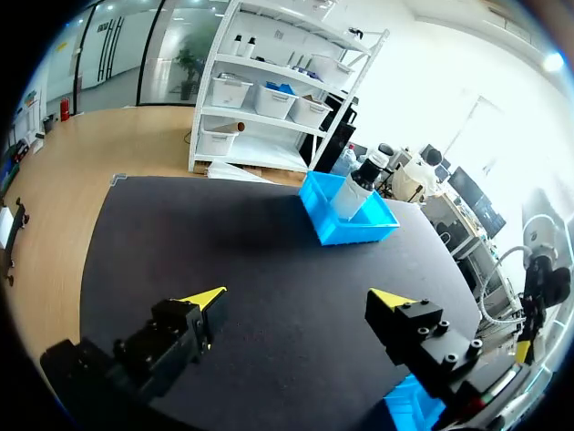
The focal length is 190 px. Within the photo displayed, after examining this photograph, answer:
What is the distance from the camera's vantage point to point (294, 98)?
1.230 metres

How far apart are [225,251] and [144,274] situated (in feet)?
0.472

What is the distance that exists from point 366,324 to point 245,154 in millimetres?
1583

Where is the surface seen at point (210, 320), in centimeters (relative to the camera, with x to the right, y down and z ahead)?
(-3.7, 5.0, 7.8)

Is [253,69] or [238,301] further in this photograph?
[253,69]

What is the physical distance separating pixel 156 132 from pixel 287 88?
1.553 m

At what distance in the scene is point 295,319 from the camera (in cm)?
26.4

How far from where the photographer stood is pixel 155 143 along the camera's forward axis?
5.091 ft

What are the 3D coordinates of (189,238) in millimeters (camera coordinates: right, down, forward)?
(-164, 37, 294)

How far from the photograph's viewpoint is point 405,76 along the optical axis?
59.02 inches

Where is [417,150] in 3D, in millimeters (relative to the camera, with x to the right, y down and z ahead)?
(1862, -951, 2179)

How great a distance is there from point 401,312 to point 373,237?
1.363 feet

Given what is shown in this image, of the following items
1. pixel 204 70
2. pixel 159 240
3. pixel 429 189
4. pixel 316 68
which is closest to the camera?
pixel 159 240

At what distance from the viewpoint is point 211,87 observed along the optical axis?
1082mm

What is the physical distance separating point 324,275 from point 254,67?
1734 mm

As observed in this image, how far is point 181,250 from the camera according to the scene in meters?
0.273

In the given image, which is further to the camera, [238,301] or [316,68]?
[316,68]

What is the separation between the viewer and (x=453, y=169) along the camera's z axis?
195.8cm

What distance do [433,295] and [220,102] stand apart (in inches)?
62.00

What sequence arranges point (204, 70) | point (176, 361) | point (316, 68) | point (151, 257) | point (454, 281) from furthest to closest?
point (316, 68) → point (204, 70) → point (454, 281) → point (151, 257) → point (176, 361)

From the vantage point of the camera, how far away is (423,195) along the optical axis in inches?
61.46

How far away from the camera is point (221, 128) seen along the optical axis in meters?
1.341

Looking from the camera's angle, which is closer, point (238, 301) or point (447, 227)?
point (238, 301)
